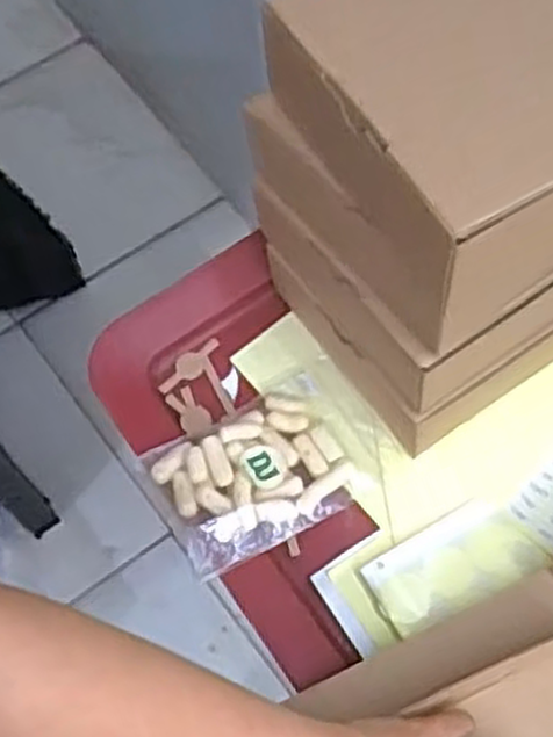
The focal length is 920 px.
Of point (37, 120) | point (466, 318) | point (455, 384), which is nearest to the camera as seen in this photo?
point (466, 318)

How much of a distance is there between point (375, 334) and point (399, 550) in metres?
0.133

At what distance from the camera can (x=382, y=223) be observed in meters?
0.447

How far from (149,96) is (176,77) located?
0.124 metres

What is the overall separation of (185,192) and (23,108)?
342 mm

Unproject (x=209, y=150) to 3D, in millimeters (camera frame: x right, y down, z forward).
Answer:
(-112, -371, 1628)

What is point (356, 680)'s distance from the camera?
49.4cm

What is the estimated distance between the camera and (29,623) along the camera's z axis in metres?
0.289

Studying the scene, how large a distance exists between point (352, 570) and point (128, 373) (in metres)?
0.202

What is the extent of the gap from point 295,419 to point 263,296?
93 mm

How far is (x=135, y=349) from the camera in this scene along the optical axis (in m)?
0.623

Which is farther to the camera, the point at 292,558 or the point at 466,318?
the point at 292,558

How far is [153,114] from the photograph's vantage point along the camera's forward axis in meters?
1.684

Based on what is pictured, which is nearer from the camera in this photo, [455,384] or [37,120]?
[455,384]

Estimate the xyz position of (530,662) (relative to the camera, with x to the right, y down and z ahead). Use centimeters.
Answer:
(14.0, 16.2, 48.6)

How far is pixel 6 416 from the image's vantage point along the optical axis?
1418 mm

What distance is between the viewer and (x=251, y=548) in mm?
541

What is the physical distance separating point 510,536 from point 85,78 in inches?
56.88

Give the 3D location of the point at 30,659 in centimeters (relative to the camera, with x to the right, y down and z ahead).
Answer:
(-7.6, 9.1, 28.2)

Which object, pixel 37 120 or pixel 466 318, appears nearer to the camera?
pixel 466 318

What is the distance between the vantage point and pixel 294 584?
21.85 inches

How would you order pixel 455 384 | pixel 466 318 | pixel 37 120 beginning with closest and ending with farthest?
pixel 466 318
pixel 455 384
pixel 37 120

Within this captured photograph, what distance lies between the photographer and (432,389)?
49.9 centimetres
